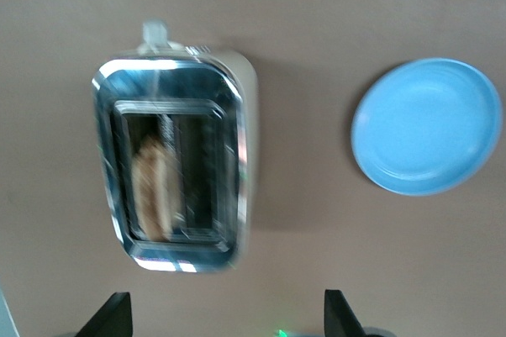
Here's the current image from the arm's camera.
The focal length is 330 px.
Would the blue plate at 427,126 have to move leftward in the picture to reach its centre?
Answer: yes
Is a left pan the correct fix for the blue plate at 427,126 being off-centre?
Answer: no
